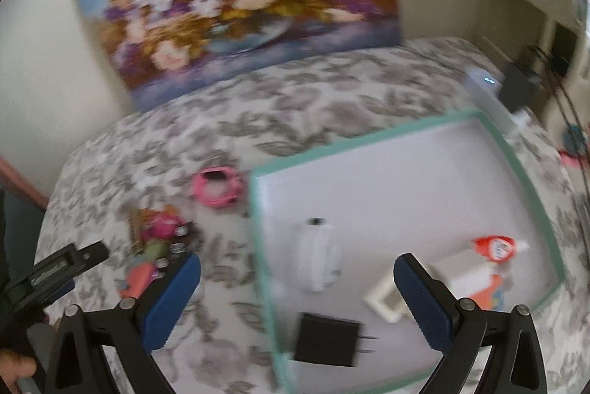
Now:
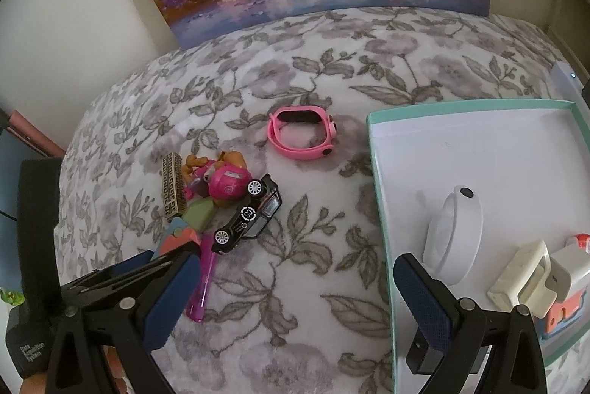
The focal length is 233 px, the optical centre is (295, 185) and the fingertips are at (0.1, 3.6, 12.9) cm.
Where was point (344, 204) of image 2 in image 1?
[246, 237]
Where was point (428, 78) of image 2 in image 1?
[319, 125]
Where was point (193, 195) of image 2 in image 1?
[149, 238]
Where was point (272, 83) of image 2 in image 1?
[201, 147]
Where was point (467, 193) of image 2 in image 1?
[318, 221]
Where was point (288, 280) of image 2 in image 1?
[209, 293]
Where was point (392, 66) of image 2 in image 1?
[290, 120]
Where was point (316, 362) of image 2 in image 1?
[234, 354]
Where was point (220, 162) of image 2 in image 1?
[164, 212]
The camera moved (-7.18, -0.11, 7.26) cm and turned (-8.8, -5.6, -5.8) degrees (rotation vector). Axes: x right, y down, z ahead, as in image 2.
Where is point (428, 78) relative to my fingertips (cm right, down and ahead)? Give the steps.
In image 1: (319, 125)
Lens distortion: too large to triangulate
Depth by eye ~ 19.7 cm
Right of the camera ~ 14.0 cm
Down from the camera ~ -11.2 cm
From the fingertips = (right, down, depth) - fingertips = (14.0, -11.2, 19.7) - (0.1, 3.6, 12.9) = (13.9, -14.8, 6.8) cm
Between the fingers? no
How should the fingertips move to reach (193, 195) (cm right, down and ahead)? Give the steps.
In image 1: (149, 238)
Lens distortion: too large to triangulate
Depth by eye ~ 21.2 cm
Right of the camera ~ -9.9 cm
Down from the camera ~ 1.0 cm
From the fingertips = (right, down, depth) - fingertips = (-9.9, 1.0, 21.2) - (0.1, 3.6, 12.9) = (-10.0, -2.6, 8.3) cm
Between the fingers? no
